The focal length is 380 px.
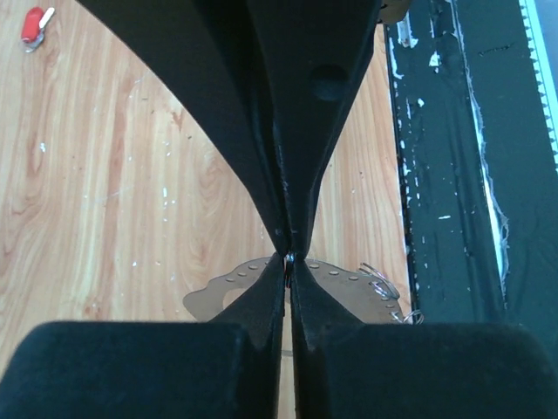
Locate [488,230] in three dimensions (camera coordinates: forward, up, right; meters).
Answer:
(0.287, -0.017, 0.164)

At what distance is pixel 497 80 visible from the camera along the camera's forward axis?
315 millimetres

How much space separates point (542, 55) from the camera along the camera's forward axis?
0.314 m

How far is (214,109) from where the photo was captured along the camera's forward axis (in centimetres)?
8.2

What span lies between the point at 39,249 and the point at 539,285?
17.04 inches

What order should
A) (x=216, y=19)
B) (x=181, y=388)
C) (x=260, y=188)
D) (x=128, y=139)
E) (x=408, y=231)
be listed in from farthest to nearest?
(x=128, y=139), (x=408, y=231), (x=260, y=188), (x=216, y=19), (x=181, y=388)

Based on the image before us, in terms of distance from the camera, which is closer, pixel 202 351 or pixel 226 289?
pixel 202 351

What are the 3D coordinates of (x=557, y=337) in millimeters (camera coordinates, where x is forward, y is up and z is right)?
(258, -91, 198)

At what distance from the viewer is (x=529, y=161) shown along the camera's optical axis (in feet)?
0.961

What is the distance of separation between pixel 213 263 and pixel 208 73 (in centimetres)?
26.7

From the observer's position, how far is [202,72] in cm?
7.3

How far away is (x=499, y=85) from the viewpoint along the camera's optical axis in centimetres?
31.4

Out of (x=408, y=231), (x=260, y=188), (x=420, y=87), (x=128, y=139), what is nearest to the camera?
(x=260, y=188)

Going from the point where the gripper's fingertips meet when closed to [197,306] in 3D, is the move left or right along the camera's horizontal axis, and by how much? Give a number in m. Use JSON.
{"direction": "left", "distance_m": 0.073}

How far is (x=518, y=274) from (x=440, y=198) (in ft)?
0.262

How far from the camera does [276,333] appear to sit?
0.074 m

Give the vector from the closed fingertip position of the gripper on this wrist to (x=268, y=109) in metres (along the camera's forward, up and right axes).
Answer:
(-0.066, 0.042, -0.006)

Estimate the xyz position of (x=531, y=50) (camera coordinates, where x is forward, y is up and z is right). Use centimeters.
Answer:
(31.8, 13.8, 21.9)

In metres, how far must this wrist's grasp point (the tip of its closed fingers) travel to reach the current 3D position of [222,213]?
0.196

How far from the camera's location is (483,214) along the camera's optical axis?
291 millimetres

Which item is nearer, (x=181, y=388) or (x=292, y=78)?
(x=181, y=388)

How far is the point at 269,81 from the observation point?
0.237ft

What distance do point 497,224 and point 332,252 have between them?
0.130 m

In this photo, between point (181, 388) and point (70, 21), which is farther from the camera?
point (70, 21)

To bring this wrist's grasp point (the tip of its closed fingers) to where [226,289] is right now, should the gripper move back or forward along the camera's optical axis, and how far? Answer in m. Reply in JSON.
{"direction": "forward", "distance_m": 0.169}

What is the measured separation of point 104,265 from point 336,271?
0.210 meters

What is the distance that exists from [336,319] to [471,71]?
32.0 cm
